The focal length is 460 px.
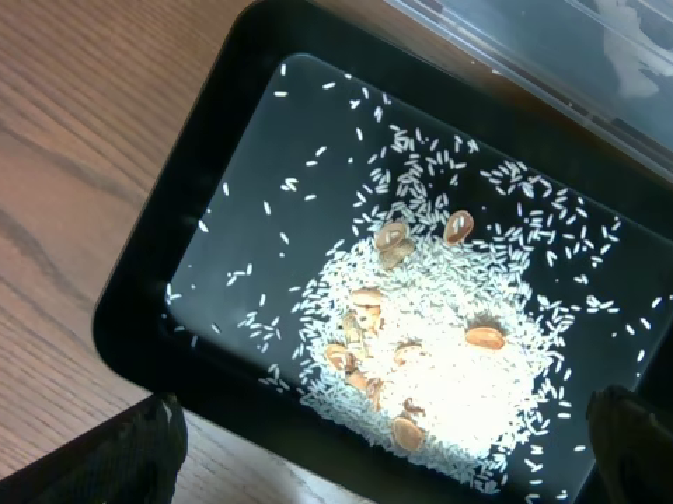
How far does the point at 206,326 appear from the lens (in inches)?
9.78

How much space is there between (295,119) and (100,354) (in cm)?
14.4

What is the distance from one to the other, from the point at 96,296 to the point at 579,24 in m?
0.27

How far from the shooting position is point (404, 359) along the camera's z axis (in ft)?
0.77

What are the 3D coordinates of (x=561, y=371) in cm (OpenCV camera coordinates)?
(11.9, 6.4, 23.0)

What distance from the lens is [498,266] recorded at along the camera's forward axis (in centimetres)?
23.1

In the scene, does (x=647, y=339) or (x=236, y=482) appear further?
(x=236, y=482)

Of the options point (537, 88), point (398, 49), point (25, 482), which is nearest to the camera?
point (25, 482)

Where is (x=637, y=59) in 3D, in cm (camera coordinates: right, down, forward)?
(12.0, -7.7, 16.9)

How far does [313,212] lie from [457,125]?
87mm

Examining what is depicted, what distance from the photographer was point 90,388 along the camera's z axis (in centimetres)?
26.0

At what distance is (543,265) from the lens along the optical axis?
229mm

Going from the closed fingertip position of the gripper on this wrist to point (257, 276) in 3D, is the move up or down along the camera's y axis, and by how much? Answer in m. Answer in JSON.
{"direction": "up", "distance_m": 0.021}

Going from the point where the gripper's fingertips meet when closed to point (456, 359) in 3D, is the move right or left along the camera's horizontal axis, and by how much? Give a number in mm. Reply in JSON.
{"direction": "right", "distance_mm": 54}

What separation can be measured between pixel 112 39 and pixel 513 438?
30.0 centimetres

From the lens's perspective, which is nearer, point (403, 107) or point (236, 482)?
point (403, 107)

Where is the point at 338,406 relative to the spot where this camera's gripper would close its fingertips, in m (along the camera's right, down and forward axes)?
(-0.007, 0.048, 0.147)

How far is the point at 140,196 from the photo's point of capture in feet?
0.83

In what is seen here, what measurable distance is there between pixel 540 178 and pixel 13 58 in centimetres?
28.5

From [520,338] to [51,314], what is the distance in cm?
25.2

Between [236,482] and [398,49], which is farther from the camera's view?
[236,482]

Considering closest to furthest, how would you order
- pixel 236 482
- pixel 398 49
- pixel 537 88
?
pixel 398 49, pixel 537 88, pixel 236 482

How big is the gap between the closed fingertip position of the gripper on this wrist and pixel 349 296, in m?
0.14

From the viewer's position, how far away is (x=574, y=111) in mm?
221

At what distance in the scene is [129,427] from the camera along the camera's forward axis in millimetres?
83

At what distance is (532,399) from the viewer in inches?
9.13

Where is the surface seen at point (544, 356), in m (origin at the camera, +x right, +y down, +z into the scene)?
(0.110, 0.055, 0.230)
